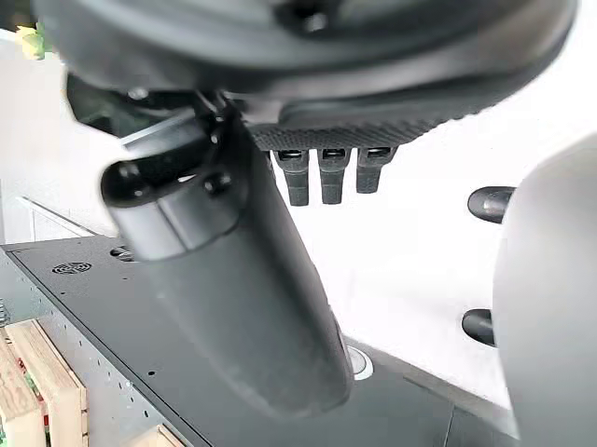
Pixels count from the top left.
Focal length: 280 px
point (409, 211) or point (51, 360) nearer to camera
Point (409, 211)
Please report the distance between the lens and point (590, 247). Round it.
13 cm
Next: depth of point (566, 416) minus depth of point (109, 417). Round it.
-45 cm
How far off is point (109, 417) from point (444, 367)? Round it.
69 cm
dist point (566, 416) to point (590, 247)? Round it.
8 cm
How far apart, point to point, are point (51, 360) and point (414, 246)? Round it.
92 cm
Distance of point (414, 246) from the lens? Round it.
58 cm
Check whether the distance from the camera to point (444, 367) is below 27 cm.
No
